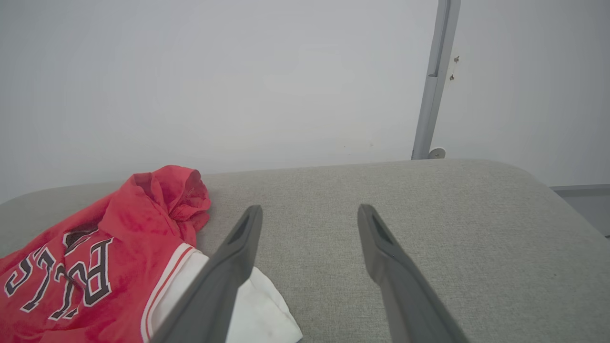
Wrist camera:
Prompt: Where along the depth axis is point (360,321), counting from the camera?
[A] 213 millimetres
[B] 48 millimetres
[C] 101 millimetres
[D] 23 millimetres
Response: A

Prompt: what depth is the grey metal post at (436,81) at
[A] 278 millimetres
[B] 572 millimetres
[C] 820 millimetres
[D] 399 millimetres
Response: B

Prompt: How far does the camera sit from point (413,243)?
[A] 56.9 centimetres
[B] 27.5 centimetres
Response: B

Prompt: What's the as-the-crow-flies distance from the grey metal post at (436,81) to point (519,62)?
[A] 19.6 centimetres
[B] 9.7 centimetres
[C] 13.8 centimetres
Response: A

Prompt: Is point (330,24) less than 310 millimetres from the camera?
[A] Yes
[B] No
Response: B

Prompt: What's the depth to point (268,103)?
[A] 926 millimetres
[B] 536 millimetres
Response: B

